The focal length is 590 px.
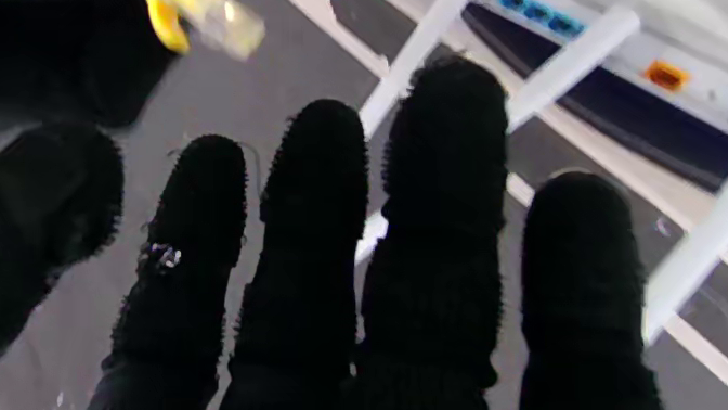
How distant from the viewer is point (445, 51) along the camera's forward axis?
547 millimetres

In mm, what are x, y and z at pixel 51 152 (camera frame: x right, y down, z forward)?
(-42, -7, 73)

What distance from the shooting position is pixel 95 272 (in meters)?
0.612

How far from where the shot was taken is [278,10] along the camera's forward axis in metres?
0.617

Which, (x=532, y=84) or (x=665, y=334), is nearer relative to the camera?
(x=532, y=84)

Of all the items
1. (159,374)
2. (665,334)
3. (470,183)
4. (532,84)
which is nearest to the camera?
(470,183)

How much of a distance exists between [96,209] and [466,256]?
5.9 centimetres

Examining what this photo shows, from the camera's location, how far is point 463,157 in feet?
0.312

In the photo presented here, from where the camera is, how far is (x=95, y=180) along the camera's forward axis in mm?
76

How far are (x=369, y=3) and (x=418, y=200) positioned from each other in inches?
20.58

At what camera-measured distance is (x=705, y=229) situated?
0.748ft

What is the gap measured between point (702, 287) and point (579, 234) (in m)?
0.423

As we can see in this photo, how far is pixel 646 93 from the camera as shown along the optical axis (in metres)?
0.305

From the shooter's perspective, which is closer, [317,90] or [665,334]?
[665,334]

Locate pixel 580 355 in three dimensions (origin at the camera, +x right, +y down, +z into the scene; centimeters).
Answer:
(3.4, 2.4, 10.8)

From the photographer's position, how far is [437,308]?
0.102m

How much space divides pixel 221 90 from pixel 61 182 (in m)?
0.570

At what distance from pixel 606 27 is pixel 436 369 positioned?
225 millimetres

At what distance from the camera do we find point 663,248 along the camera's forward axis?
1.586ft

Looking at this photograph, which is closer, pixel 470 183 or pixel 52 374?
pixel 470 183

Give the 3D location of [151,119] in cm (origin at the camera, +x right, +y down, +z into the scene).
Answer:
(-24.0, -9.6, 63.5)

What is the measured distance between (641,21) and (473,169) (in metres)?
0.234

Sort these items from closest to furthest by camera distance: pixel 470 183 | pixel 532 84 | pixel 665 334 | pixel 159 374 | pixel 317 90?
1. pixel 470 183
2. pixel 159 374
3. pixel 532 84
4. pixel 665 334
5. pixel 317 90
